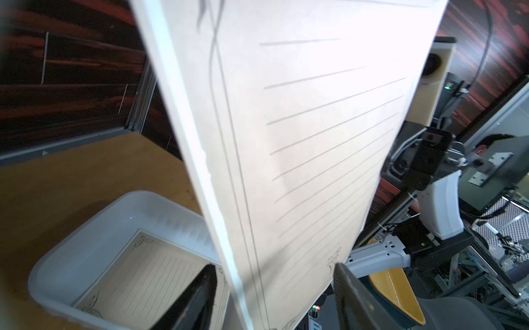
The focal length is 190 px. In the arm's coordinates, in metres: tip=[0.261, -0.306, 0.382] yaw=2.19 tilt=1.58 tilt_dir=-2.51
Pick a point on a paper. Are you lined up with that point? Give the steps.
Paper: pixel (287, 81)
Going straight down, the gripper lands at: (243, 304)
Error right in the picture ≈ -0.038 m, ignoring height (the point only appears right of the landing spot because of the viewpoint)
Error up in the picture ≈ 0.006 m
Picture right, in the arm's axes = (cos(yaw), sin(yaw)) = (cos(2.19), sin(2.19)) = (-0.580, 0.814)
Picture up, in the arm's axes = (-sin(yaw), cos(yaw)) = (-0.814, -0.580)
Move = error right × picture right + error up × picture up = -0.038 × (-0.580, 0.814) + 0.006 × (-0.814, -0.580) = (0.017, -0.034) m
Target = tip + move = (0.261, -0.306) + (0.017, -0.034) = (0.278, -0.340) m
Distance to move = √(0.017² + (-0.034)²) = 0.038 m
Lined up (within 0.02 m)? 0.038 ≥ 0.02, so no
